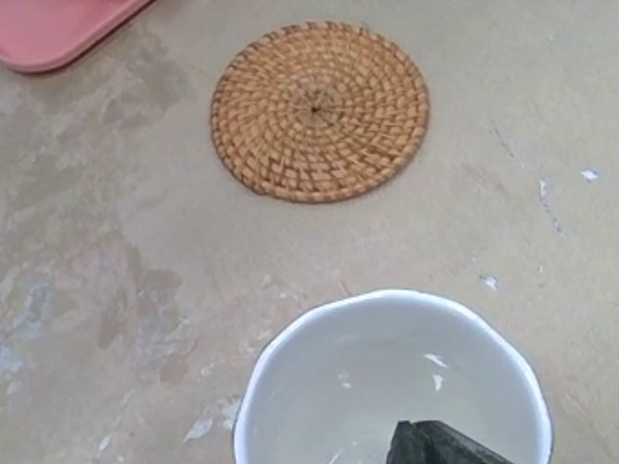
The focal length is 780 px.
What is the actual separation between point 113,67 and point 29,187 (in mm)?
82

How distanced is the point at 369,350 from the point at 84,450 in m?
0.160

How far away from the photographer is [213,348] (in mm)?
345

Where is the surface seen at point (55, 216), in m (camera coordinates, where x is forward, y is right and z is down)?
(0.382, -0.128, -0.008)

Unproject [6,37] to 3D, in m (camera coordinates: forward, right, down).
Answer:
(0.437, -0.173, -0.111)

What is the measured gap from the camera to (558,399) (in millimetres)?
328

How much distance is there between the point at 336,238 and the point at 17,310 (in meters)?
0.156

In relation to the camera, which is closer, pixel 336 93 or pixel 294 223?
pixel 294 223

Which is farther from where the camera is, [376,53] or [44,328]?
[376,53]

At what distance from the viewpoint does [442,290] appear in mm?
353

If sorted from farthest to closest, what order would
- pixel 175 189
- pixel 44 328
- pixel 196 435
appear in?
1. pixel 175 189
2. pixel 44 328
3. pixel 196 435

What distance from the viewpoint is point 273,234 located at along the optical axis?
1.217 feet

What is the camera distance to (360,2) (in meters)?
0.435

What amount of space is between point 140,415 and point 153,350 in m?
0.031

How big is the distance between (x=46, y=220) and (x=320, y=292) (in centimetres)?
14.3

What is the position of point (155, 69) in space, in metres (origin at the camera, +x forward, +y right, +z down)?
(0.422, -0.084, -0.086)

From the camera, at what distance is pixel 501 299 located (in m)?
0.350

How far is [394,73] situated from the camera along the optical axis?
0.407 m

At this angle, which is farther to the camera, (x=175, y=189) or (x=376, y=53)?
(x=376, y=53)

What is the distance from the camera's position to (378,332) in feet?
0.751

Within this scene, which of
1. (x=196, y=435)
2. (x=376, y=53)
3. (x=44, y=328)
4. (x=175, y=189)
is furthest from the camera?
(x=376, y=53)

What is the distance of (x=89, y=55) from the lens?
430 millimetres

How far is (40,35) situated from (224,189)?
0.150 meters
